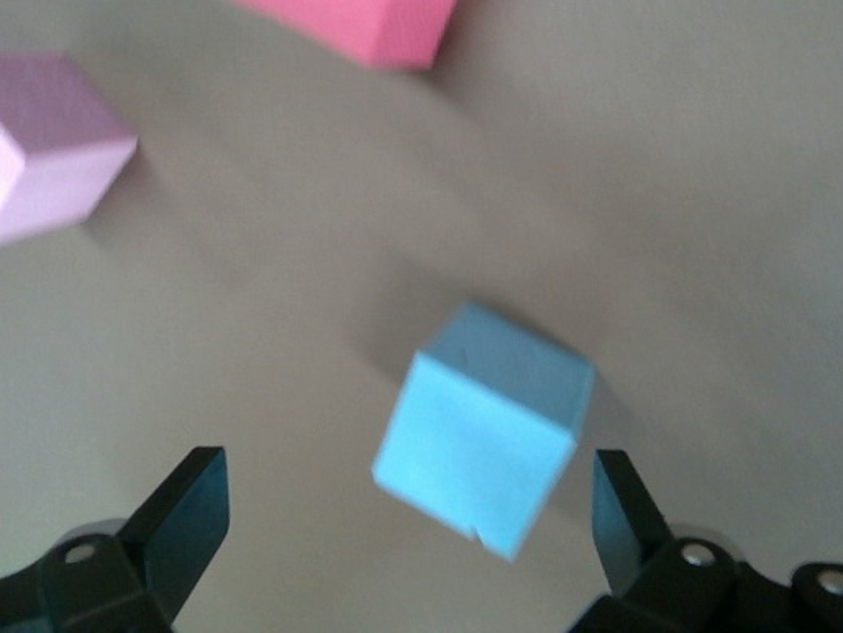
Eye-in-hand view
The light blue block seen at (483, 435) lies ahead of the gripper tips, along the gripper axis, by 6 centimetres.
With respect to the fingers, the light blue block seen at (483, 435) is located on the right.
